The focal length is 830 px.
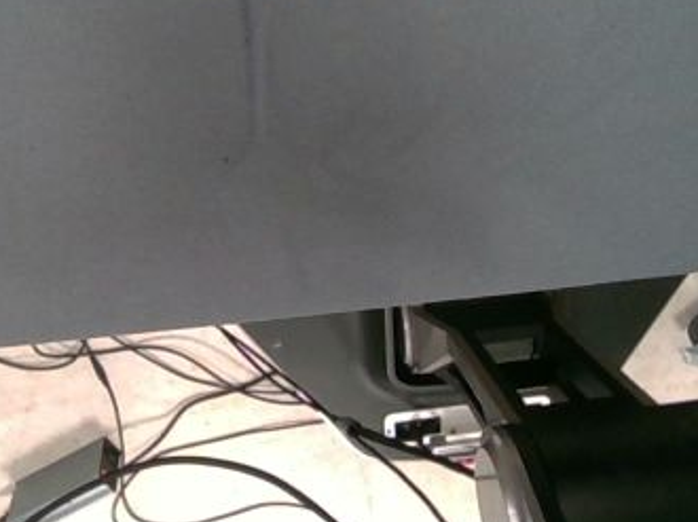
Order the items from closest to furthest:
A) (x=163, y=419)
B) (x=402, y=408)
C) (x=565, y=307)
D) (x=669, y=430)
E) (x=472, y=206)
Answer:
(x=472, y=206)
(x=669, y=430)
(x=565, y=307)
(x=402, y=408)
(x=163, y=419)

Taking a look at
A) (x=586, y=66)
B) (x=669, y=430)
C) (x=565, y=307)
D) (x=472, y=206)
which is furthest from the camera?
(x=565, y=307)

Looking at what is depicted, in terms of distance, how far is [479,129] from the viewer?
27.8 centimetres

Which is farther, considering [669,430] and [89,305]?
[669,430]

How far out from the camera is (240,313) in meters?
0.302

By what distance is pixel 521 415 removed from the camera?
64.1 cm

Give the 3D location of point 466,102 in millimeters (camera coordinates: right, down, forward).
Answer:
(37, -51, 272)

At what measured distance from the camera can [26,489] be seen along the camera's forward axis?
151.0 centimetres

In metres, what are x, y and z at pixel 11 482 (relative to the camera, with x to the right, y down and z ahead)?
(-0.650, 0.430, 1.543)

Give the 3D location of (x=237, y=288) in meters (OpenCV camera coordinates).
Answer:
(-0.040, 0.010, 0.296)

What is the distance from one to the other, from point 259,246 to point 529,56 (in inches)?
4.28

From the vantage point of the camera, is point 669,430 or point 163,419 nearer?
point 669,430

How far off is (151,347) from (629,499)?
3.120 ft

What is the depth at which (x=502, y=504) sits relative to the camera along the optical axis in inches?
24.97

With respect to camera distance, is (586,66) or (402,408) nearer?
(586,66)

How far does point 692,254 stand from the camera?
31.8cm

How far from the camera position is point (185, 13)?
0.241 m

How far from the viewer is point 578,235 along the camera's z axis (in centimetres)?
30.6

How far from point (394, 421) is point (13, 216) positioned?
0.771 metres

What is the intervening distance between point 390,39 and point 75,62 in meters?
0.098

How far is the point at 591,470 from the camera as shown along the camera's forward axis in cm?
58.4

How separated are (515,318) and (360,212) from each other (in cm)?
62.8

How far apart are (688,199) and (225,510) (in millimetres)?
1425
